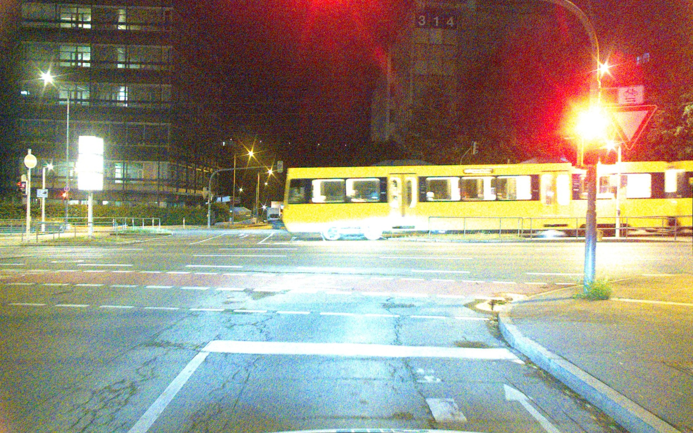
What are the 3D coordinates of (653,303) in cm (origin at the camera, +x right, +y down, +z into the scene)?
(504, 145, 976)

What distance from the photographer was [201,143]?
74140 mm

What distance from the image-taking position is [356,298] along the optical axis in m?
10.6

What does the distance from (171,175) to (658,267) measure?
175 feet

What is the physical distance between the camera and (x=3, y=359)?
592 centimetres

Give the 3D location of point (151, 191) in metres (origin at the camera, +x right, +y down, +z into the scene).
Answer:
(-21.04, -2.16, 61.04)

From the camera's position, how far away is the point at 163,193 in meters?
60.2

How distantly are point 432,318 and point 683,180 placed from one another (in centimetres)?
2373

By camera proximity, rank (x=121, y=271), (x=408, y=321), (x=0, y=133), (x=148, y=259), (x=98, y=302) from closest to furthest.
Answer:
(x=408, y=321) → (x=98, y=302) → (x=121, y=271) → (x=148, y=259) → (x=0, y=133)

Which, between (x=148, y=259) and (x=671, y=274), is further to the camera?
(x=148, y=259)

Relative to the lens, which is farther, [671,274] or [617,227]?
[617,227]

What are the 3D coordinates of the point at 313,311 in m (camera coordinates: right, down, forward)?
(-0.60, 1.45, 9.02)

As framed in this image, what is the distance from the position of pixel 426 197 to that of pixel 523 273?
13.1 meters

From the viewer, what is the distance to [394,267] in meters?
16.2

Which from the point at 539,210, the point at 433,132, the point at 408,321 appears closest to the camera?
the point at 408,321

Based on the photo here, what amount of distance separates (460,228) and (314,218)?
704 cm

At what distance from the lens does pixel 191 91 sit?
65819 millimetres

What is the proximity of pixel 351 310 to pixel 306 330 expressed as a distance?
71.2 inches

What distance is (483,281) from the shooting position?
13329 mm

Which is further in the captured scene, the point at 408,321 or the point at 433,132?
the point at 433,132

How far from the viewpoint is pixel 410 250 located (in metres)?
21.8

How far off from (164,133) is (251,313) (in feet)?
183

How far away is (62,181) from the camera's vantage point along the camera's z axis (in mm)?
60082
